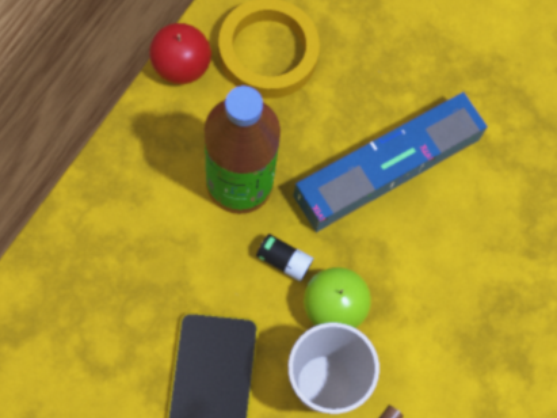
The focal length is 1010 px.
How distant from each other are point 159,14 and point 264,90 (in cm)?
99.0

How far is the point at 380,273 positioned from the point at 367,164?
108 millimetres

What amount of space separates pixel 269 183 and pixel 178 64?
0.15 m

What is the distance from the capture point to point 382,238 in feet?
3.31

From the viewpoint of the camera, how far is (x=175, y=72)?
3.308 feet

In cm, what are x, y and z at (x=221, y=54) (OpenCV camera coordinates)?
(-5.7, -15.5, 103.6)

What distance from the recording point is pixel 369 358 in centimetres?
89.3

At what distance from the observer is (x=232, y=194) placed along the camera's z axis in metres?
0.96

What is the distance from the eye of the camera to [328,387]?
3.134 ft

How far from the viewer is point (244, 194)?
95.4cm

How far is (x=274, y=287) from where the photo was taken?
0.99 metres

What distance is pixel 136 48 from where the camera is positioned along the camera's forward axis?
6.367 ft

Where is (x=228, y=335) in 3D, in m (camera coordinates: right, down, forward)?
(-0.047, 0.120, 0.962)

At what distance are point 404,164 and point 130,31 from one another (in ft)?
3.54
